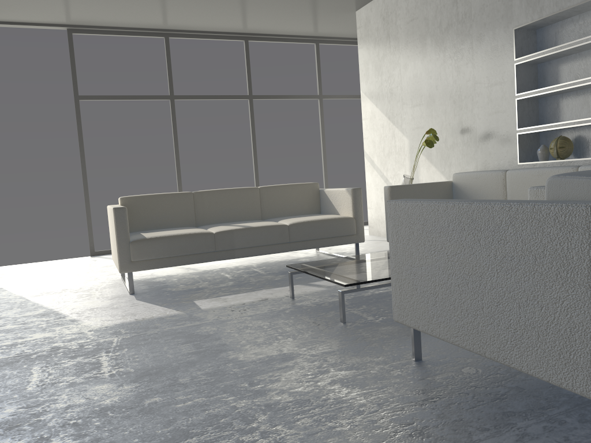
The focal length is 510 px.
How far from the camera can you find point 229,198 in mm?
4257

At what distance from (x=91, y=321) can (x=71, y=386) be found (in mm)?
977

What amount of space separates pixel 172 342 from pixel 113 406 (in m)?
0.65

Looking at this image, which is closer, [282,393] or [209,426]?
[209,426]

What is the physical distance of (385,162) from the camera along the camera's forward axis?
5429 mm

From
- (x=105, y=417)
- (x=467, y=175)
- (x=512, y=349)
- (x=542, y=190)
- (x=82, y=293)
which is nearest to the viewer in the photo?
(x=512, y=349)

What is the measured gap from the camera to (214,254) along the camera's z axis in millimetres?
3635

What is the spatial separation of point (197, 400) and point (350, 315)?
1.07 m

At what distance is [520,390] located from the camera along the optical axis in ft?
5.12

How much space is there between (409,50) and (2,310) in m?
4.01

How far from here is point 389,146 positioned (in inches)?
210

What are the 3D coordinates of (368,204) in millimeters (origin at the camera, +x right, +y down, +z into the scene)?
(831, -194, 5829)

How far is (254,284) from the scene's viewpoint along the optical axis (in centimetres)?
348

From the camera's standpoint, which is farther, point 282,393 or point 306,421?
point 282,393

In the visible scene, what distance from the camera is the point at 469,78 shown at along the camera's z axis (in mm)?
4173

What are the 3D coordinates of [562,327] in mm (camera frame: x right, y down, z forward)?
(616, 244, 1181)

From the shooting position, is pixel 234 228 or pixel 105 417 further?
pixel 234 228

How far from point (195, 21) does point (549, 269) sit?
17.3 feet

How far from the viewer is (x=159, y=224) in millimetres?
4051

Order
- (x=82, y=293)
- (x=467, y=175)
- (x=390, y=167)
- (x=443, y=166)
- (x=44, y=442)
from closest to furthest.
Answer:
1. (x=44, y=442)
2. (x=82, y=293)
3. (x=467, y=175)
4. (x=443, y=166)
5. (x=390, y=167)

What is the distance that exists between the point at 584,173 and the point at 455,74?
335cm

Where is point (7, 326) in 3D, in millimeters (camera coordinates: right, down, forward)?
(-1584, 576, 2813)

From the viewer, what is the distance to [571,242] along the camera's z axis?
114 cm
